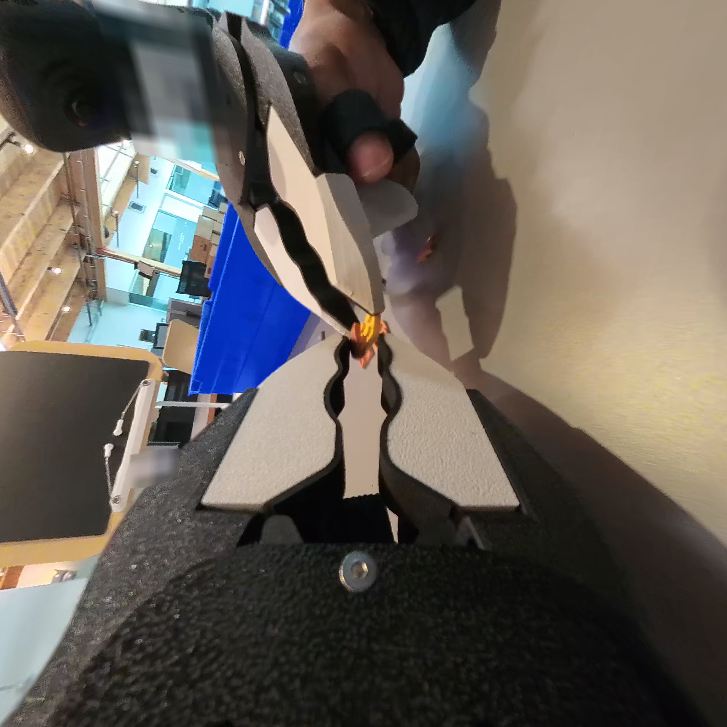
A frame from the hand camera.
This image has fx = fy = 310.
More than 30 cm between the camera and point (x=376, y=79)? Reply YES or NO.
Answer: NO
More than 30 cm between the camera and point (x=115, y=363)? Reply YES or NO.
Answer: YES
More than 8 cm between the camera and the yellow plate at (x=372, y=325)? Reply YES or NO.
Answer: YES
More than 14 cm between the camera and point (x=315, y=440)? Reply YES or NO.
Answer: NO
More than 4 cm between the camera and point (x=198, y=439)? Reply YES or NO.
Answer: YES
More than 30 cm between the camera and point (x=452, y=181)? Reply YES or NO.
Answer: NO
